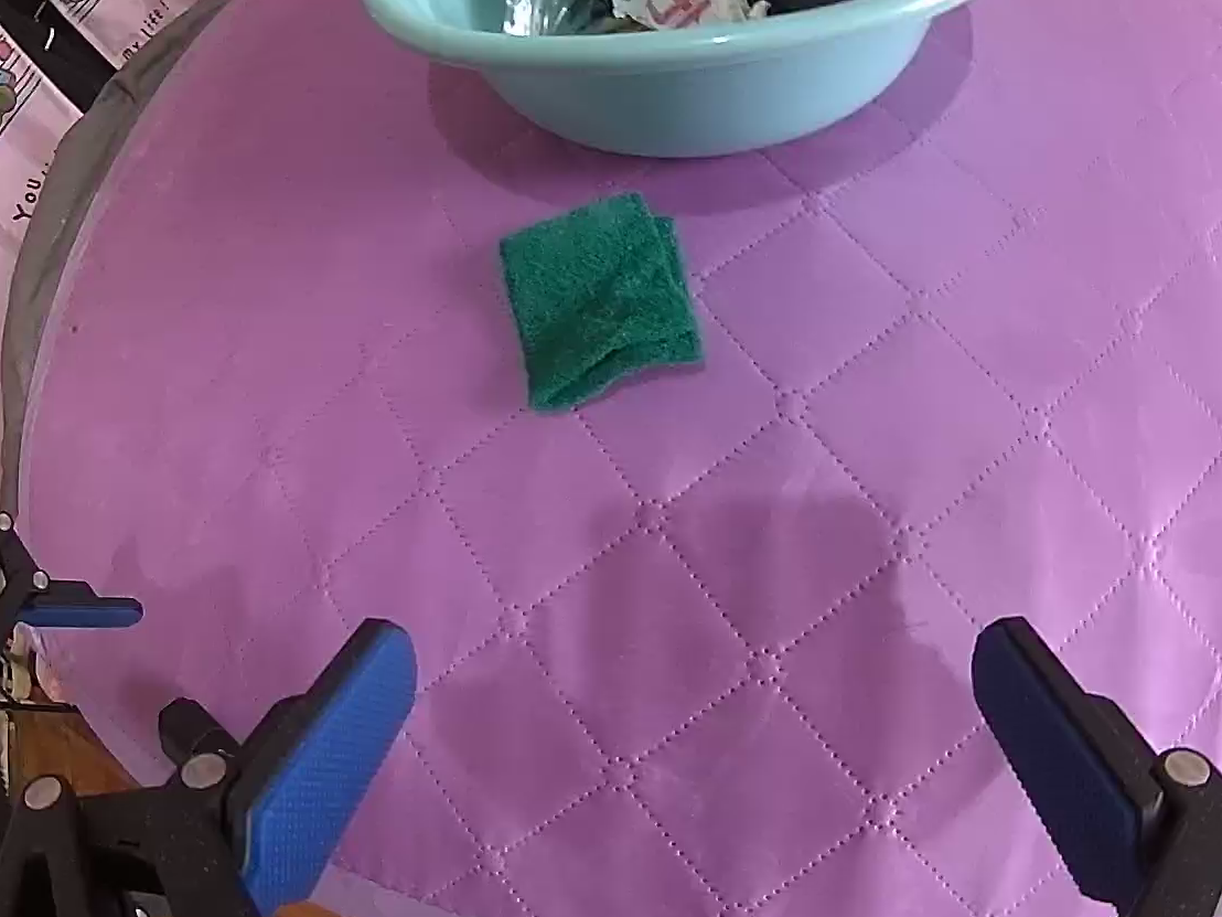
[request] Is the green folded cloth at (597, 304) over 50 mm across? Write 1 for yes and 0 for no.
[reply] 1
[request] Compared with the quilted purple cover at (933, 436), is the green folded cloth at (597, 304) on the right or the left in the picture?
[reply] Left
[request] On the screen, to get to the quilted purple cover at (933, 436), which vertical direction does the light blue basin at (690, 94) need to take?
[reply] Down
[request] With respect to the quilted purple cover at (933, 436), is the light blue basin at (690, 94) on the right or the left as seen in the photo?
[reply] Left
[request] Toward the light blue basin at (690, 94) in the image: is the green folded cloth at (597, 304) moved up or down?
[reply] Up
